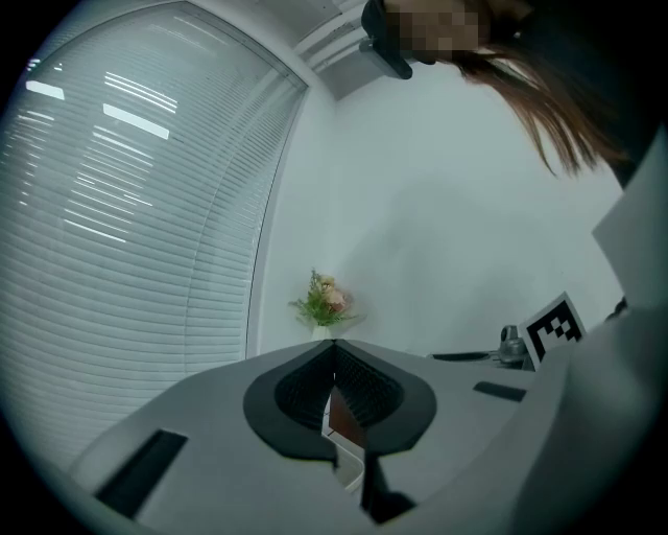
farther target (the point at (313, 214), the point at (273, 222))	the point at (313, 214)
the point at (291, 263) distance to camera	51.1cm
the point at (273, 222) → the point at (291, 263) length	14.7cm
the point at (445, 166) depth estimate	43.6cm
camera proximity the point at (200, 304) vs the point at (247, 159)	the point at (200, 304)
